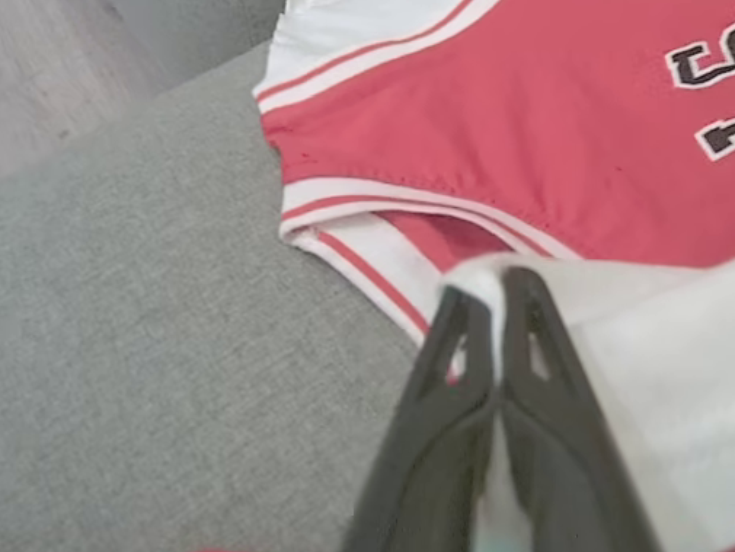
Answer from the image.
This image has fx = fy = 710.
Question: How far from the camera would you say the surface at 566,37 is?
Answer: Somewhere near 26.6 cm.

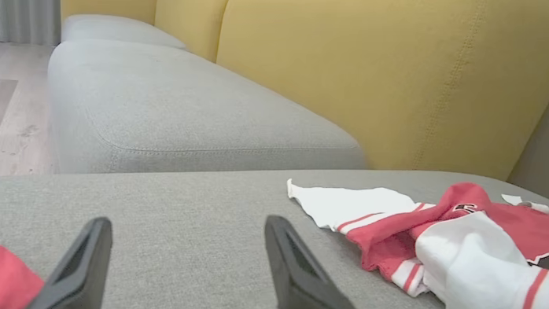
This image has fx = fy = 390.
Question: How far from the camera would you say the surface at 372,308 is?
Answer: Somewhere near 26.7 cm.

